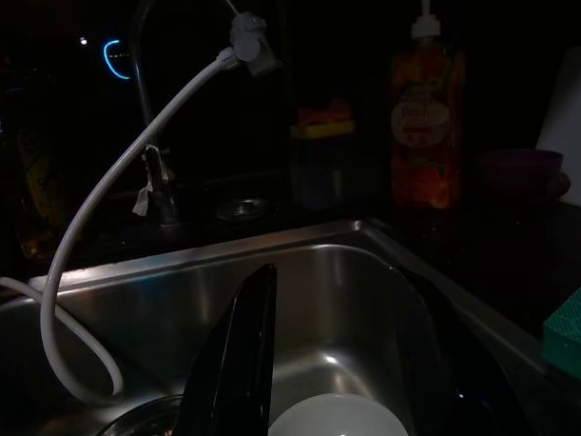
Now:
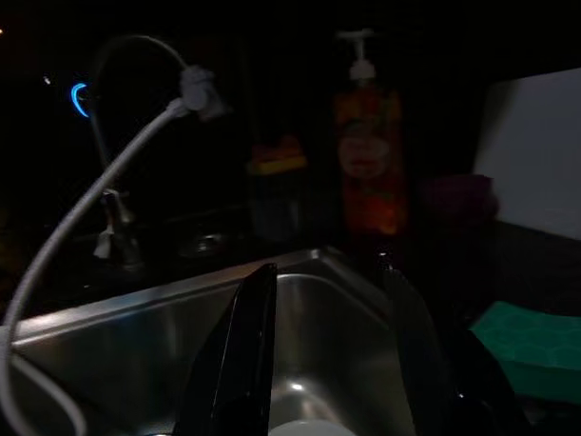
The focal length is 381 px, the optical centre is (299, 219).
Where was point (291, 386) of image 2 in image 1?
[324, 358]
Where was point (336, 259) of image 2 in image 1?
[380, 232]
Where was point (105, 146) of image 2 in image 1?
[147, 101]
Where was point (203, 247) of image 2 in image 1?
[241, 210]
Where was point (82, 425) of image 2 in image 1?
[118, 378]
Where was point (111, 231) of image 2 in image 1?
[151, 188]
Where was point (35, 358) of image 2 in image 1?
[74, 310]
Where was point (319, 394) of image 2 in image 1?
[352, 368]
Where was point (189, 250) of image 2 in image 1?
[227, 213]
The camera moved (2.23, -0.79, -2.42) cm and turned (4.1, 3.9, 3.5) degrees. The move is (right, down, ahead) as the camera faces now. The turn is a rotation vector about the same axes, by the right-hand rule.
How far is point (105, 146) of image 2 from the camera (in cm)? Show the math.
Match in image 1: (147, 101)
Lens distortion: small
Without the rotation = (147, 101) rotated by (-4.1, -3.9, -3.5) degrees = (113, 137)
Shift in y = 137 - 146 = -9 px, too small to triangulate
Depth by eye ≈ 47.4 cm
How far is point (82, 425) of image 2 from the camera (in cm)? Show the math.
Match in image 1: (118, 378)
Lens distortion: small
Without the rotation = (118, 378) rotated by (-4.1, -3.9, -3.5) degrees = (90, 430)
Shift in x = 90 - 82 = 8 px, too small to triangulate
Depth by eye ≈ 40.2 cm
